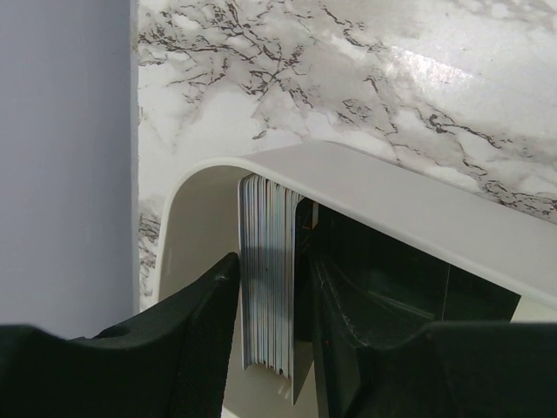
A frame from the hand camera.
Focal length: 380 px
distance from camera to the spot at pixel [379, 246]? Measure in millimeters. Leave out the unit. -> 168
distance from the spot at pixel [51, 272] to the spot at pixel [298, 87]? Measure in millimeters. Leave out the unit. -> 217
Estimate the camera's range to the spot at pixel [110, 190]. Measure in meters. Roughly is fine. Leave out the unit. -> 0.29
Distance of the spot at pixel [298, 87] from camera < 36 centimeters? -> Yes
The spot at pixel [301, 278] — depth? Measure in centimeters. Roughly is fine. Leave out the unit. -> 14
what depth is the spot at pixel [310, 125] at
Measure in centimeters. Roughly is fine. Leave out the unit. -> 19
